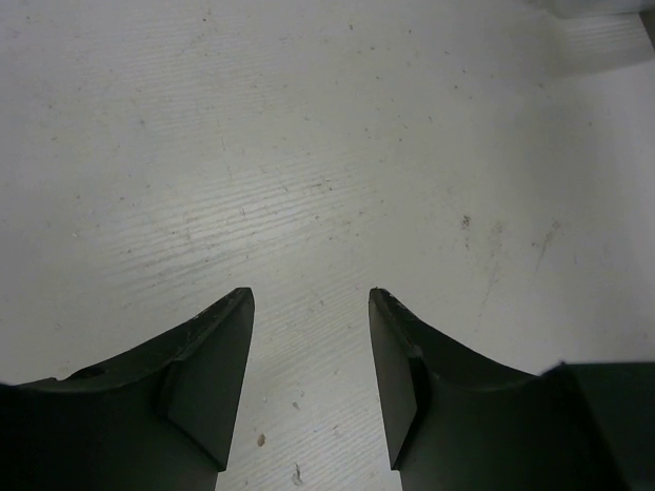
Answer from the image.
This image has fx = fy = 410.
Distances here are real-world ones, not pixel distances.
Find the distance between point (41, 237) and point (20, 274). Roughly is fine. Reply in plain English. approx 0.02m
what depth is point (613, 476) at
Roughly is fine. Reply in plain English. The depth is 0.03m.
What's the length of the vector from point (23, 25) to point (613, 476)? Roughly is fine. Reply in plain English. The distance is about 0.27m.
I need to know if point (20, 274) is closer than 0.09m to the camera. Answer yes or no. no
